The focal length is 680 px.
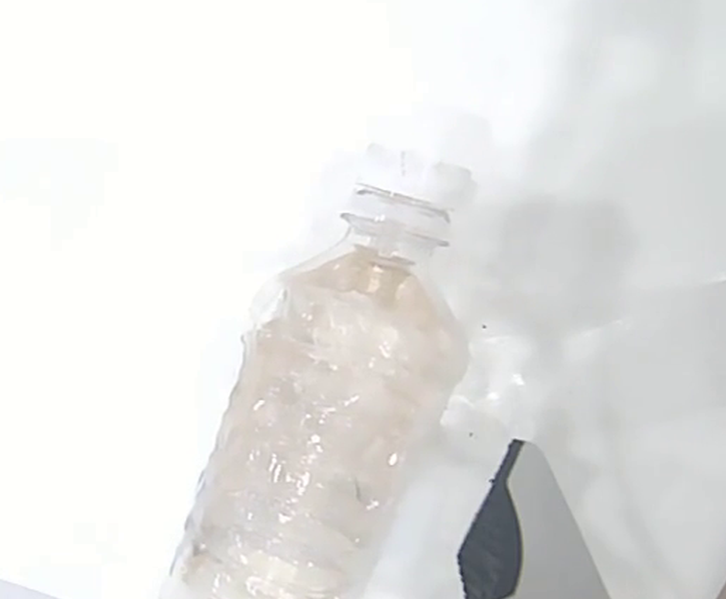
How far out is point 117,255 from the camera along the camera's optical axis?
0.248 metres

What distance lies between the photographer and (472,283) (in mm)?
246

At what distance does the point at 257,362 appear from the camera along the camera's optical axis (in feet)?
0.817

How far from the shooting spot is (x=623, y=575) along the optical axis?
0.262m

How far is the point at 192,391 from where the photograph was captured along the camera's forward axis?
0.839ft

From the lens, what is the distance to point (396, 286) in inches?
9.73

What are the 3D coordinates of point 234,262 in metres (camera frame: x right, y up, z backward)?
(-0.045, 0.014, -0.247)

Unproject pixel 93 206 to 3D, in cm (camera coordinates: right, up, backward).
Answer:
(-9.8, 3.7, -24.5)

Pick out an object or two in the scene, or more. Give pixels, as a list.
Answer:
- clear plastic bottle (322, 453)

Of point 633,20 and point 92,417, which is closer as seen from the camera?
point 633,20

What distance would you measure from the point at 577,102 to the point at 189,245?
0.129 m

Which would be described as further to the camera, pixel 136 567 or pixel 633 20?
pixel 136 567

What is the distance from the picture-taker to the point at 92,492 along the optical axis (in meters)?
0.265

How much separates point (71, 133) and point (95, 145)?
1.0 centimetres

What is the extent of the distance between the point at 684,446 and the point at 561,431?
0.125 feet

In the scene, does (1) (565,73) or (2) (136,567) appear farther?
(2) (136,567)

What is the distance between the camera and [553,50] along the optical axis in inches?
9.24
